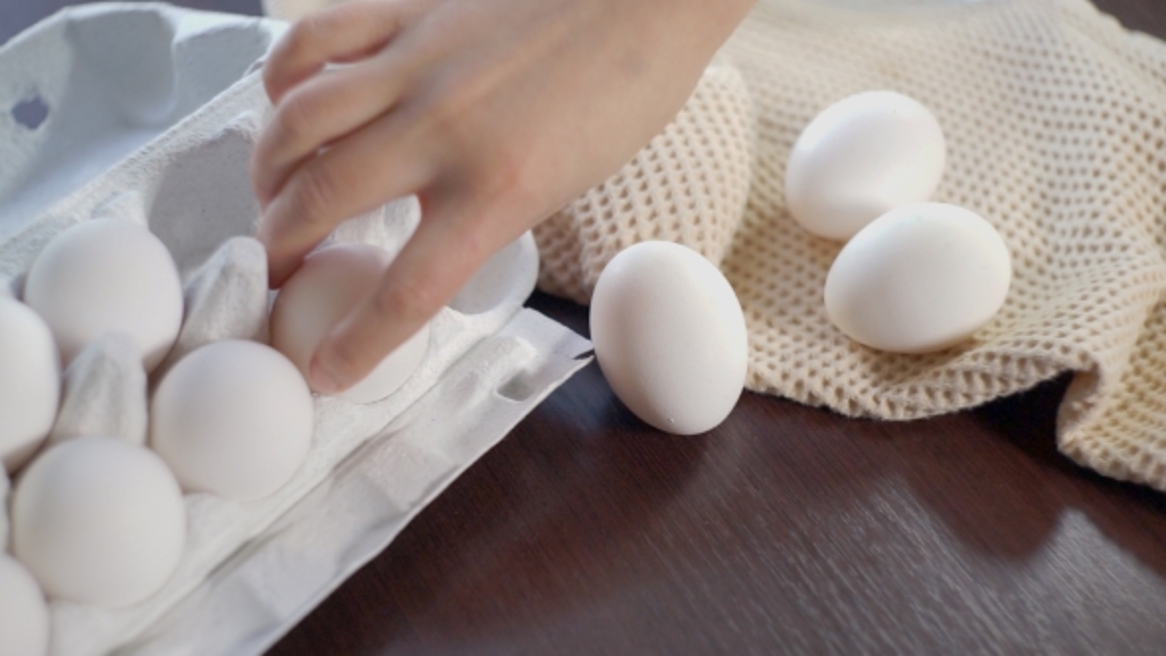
Quick check: width of the white egg seen at 670,336 in cm? A rough figure will do. 4cm.
Report the depth value at the white egg seen at 670,336. (Unit: cm) A rough figure will do. 41cm.
